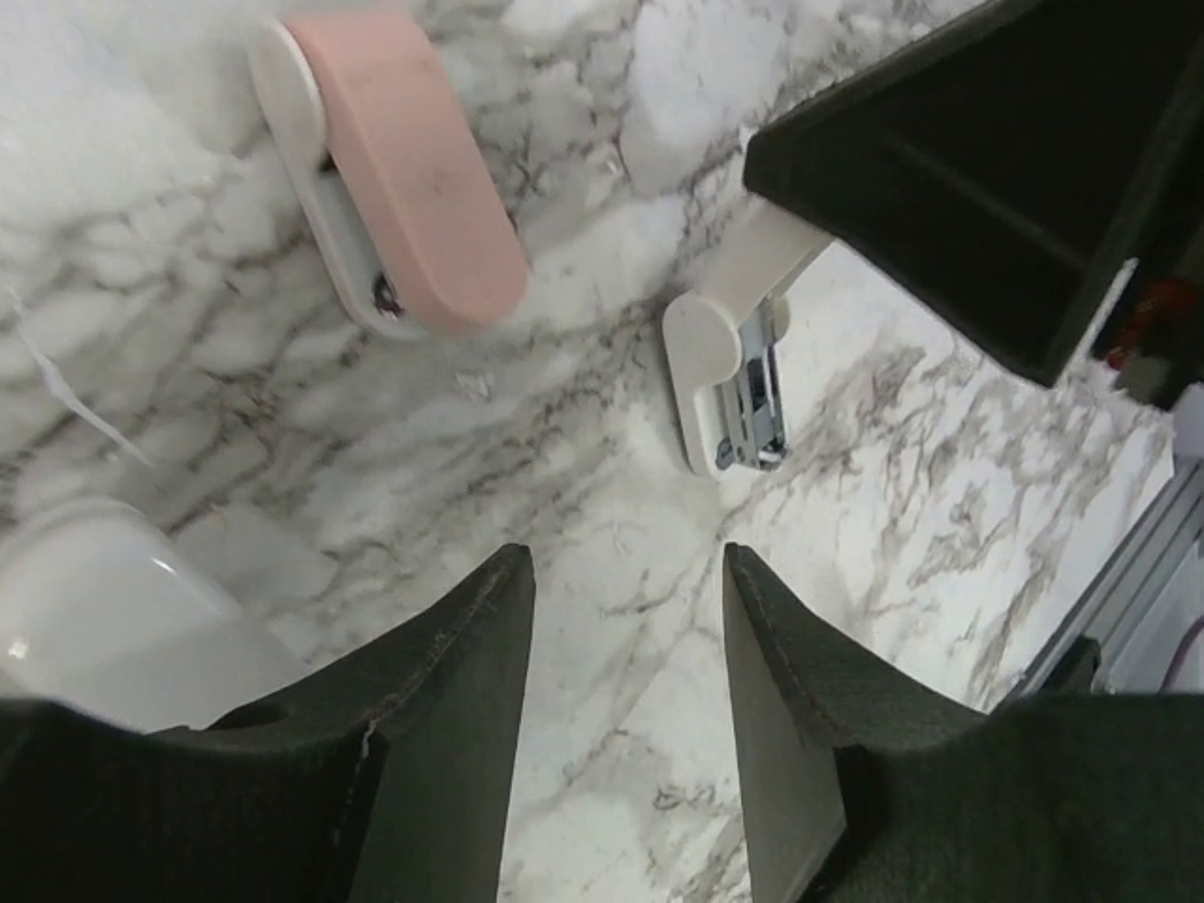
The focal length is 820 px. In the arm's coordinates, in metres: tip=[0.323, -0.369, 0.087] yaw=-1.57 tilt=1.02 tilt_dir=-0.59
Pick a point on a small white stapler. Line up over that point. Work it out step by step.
Small white stapler: at (727, 320)
Spot straight below the gripper: (442, 519)
Error right in the picture: about 0.060 m
Error up in the picture: about 0.049 m
Picture right, in the arm's axes = (cos(yaw), sin(yaw)) = (cos(-1.57), sin(-1.57)) = (0.001, -1.000)
Picture up, in the arm's axes = (-sin(yaw), cos(yaw)) = (1.000, 0.001)
Move = error right * picture right + error up * picture up = 0.060 * (0.001, -1.000) + 0.049 * (1.000, 0.001) = (0.049, -0.060) m
New position = tip + move = (0.323, -0.369) + (0.049, -0.060) = (0.372, -0.429) m
Length of the move = sqrt(0.049^2 + (-0.060)^2) = 0.077 m
Lined up already (within 0.02 m)? 0.077 >= 0.02, so no
